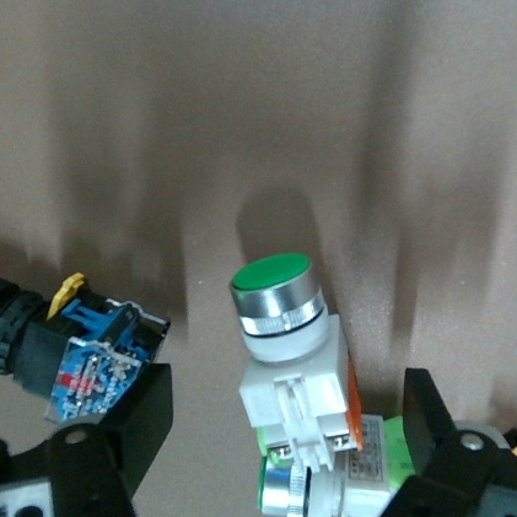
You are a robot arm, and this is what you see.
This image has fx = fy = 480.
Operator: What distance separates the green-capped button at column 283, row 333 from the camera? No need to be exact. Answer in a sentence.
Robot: The camera is 14 centimetres from the green-capped button at column 283, row 333.
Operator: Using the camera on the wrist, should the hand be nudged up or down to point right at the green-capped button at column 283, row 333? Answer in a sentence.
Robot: Go up.
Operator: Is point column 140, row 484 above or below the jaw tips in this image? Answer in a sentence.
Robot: In the image, point column 140, row 484 is below the jaw tips.
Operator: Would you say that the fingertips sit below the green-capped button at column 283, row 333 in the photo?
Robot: Yes.
